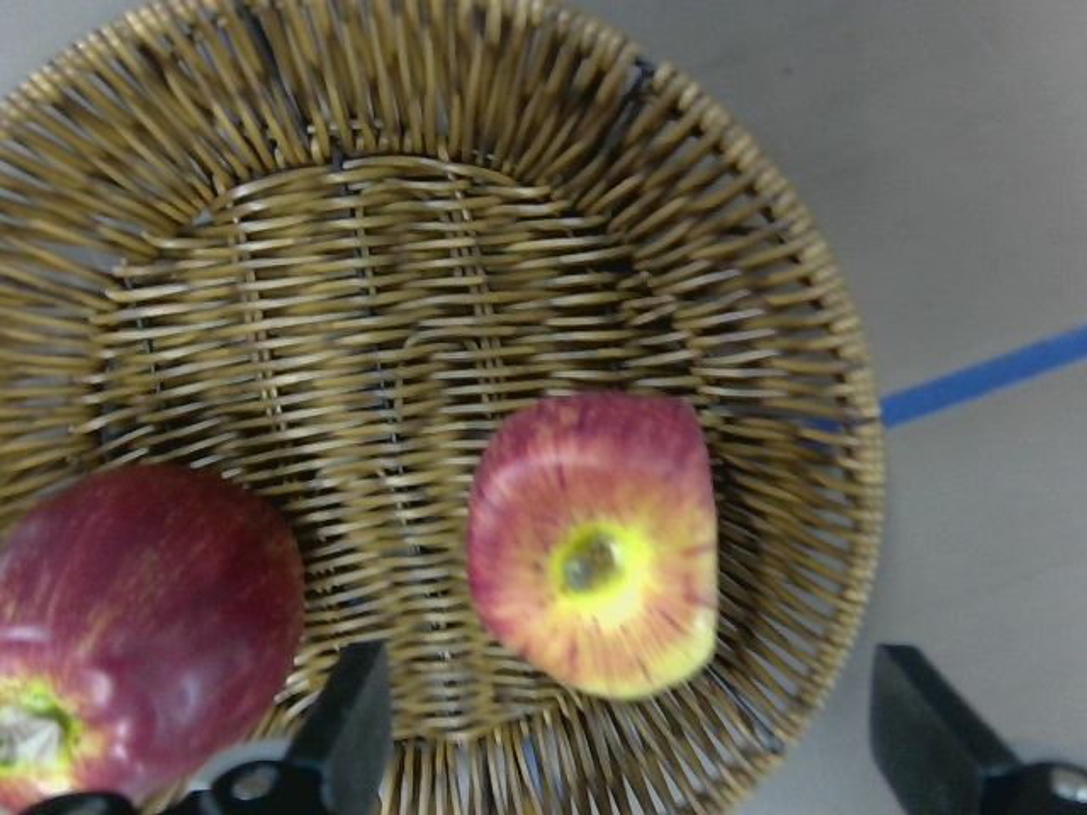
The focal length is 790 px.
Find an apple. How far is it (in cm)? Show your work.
Location: (590, 500)
Edges: (592, 393), (592, 693)
Apparent size = 693 − 393 = 300 px
True size ≈ 7.0 cm
Distance from the camera = focal length × true size ÷ apparent size = 790 × 7.0 ÷ 300 = 18.4 cm
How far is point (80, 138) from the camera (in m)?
0.190
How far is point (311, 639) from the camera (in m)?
0.246
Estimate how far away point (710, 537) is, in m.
0.175
